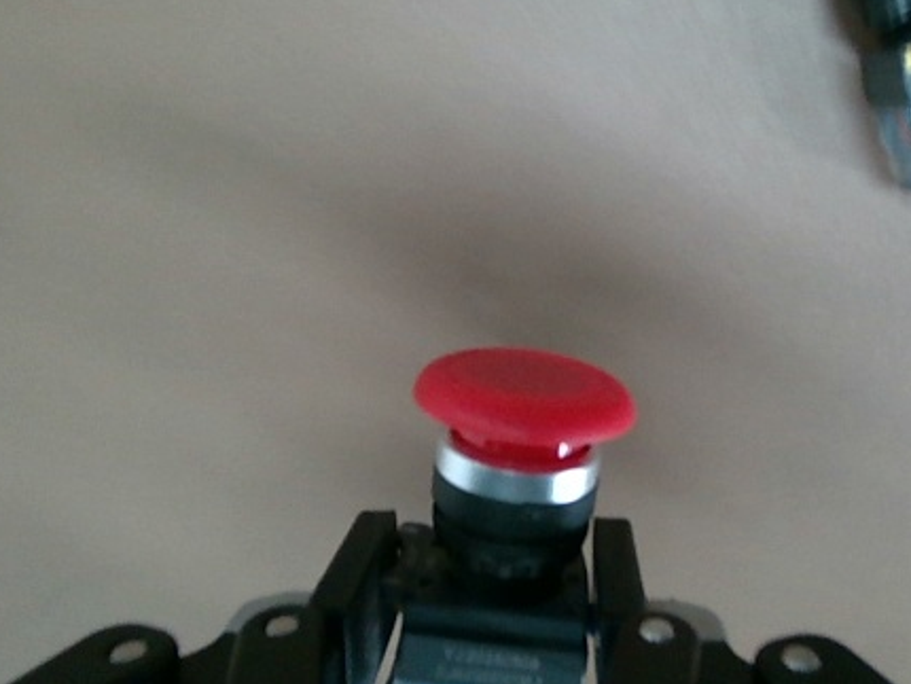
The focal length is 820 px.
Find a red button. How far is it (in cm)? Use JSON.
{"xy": [526, 411], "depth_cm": 13.8}
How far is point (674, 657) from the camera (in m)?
0.111
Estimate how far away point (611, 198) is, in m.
0.249
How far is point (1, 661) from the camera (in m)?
0.297
